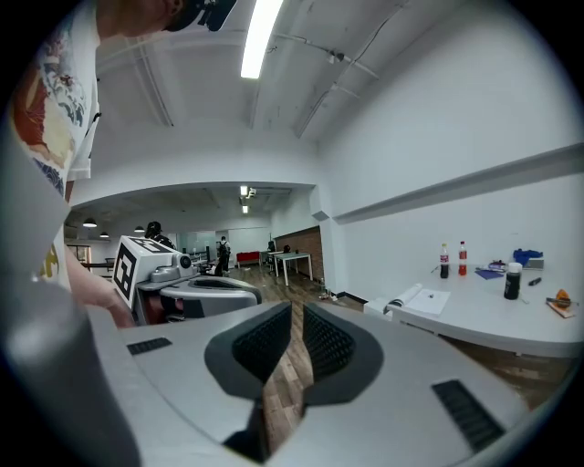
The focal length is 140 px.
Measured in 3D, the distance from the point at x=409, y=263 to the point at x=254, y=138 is 3.0 meters.
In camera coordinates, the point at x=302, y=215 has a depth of 3.7 meters.
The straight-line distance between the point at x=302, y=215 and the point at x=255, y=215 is 3.0 meters.
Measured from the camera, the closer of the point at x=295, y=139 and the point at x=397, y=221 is the point at x=397, y=221.
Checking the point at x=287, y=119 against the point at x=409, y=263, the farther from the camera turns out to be the point at x=287, y=119.
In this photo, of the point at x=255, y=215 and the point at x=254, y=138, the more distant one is the point at x=255, y=215.
